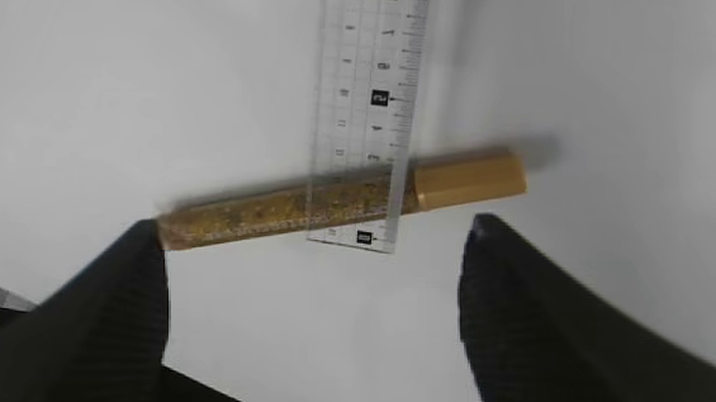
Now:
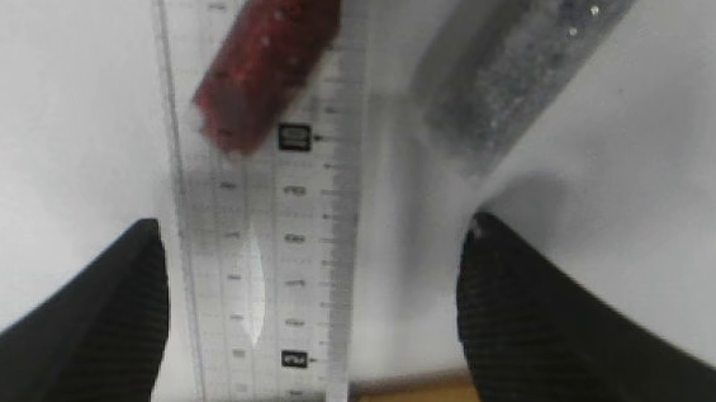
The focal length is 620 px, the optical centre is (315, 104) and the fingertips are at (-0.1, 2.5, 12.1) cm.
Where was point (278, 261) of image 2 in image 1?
[379, 14]
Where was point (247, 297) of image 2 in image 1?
[356, 44]
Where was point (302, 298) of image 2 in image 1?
[391, 45]
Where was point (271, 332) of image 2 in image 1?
[367, 74]
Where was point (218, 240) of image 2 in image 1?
out of view
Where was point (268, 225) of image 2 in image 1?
out of view
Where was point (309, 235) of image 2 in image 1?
out of view
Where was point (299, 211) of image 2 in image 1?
out of view
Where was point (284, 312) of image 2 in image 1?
[378, 57]
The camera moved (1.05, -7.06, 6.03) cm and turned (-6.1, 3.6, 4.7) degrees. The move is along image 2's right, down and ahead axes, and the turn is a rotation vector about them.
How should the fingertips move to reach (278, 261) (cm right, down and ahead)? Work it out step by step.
In image 1: (379, 14)
Lens distortion: small
With the camera's turn undone = (379, 14) rotated by (6.1, -3.6, -4.7) degrees = (330, -58)
Shift in y = -58 - 261 = -319 px
Pixels from centre = -58 - 104 = -162 px
Depth = (focal length * move down - pixels from centre * move ahead) / shift = (620 * (-7.06) - (-162) * 6.03) / (-319) = (-4377.2 - (-976.86)) / (-319) = -3400.34 / (-319) = 10.7 cm
Right of the camera = (x - centre x) * depth / focal length = (278 - 315) * 10.7 / 620 = -0.6 cm
Down from the camera = (y - centre y) * depth / focal length = (261 - 104) * 10.7 / 620 = 2.7 cm
Offset = (right, down, depth) - fingertips = (-0.6, 2.7, 10.7) - (-0.1, 2.5, 12.1) = (-0.5, 0.2, -1.4) cm
Between the fingers? yes
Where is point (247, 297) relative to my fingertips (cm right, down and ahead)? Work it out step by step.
In image 1: (356, 44)
Lens distortion: small
With the camera's turn undone = (356, 44) rotated by (6.1, -3.6, -4.7) degrees = (309, -25)
Shift in y = -25 - 297 = -322 px
Pixels from centre = -25 - 104 = -129 px
Depth = (focal length * move down - pixels from centre * move ahead) / shift = (620 * (-7.06) - (-129) * 6.03) / (-322) = (-4377.2 - (-777.87)) / (-322) = -3599.33 / (-322) = 11.2 cm
Right of the camera = (x - centre x) * depth / focal length = (247 - 315) * 11.2 / 620 = -1.2 cm
Down from the camera = (y - centre y) * depth / focal length = (297 - 104) * 11.2 / 620 = 3.5 cm
Offset = (right, down, depth) - fingertips = (-1.2, 3.5, 11.2) - (-0.1, 2.5, 12.1) = (-1.1, 1.0, -0.9) cm
Between the fingers? yes
